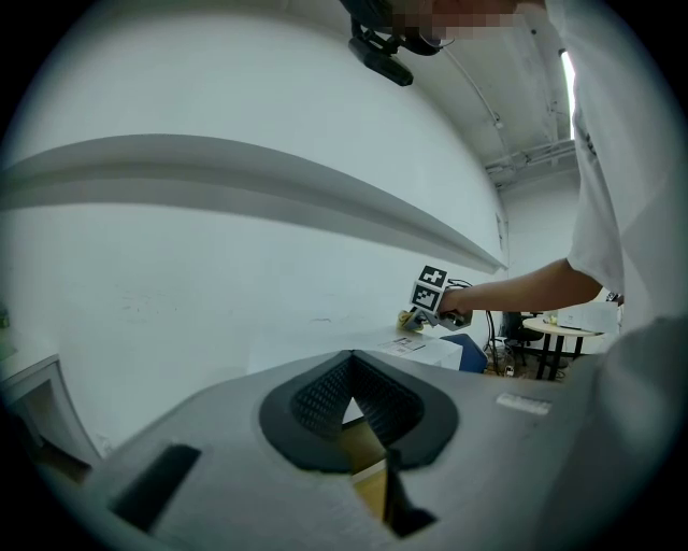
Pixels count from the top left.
The camera sees point x=389, y=307 at a depth of 743mm.
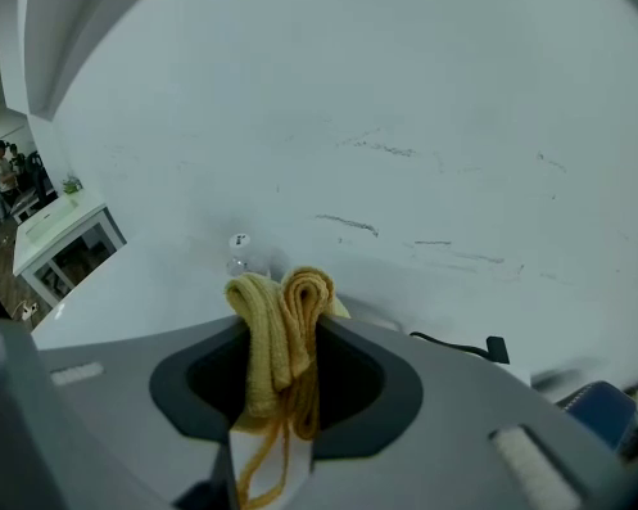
The camera sees the folded yellow terry cloth near x=276, y=342 at a depth of 96mm.
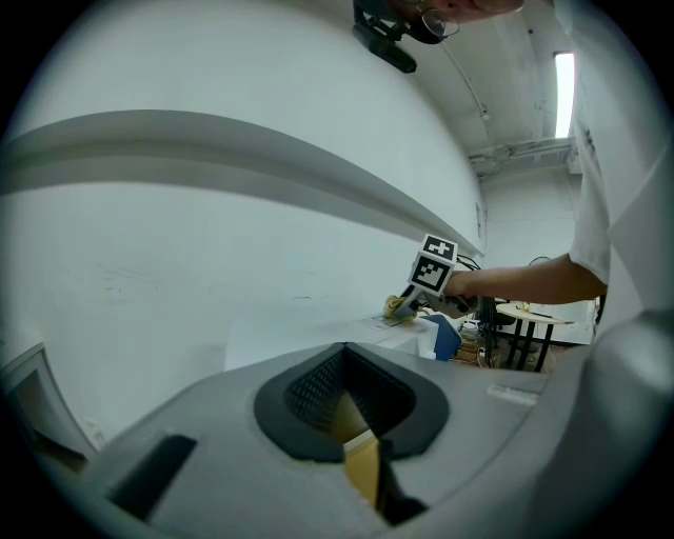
The camera sees the cloth near x=396, y=306 at a depth of 362mm.
